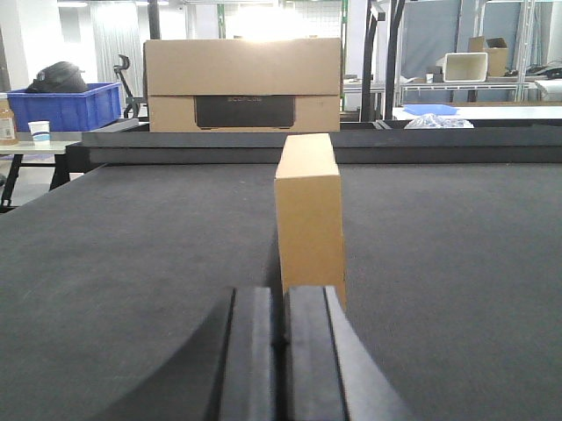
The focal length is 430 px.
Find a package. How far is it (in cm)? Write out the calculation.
Pixel: (307, 219)
Edges: (277, 222), (342, 219)
Span in pixels = √((342 - 277)² + (222 - 219)²) = 65 px
Actual span ≈ 5.4 cm
Depth = focal length · actual span / span in pixels = 430 · 5.4 / 65 = 35.7 cm
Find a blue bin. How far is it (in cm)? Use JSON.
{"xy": [66, 105], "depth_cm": 176.5}
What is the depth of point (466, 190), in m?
0.816
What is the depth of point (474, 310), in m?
0.430
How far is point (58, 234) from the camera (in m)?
0.653
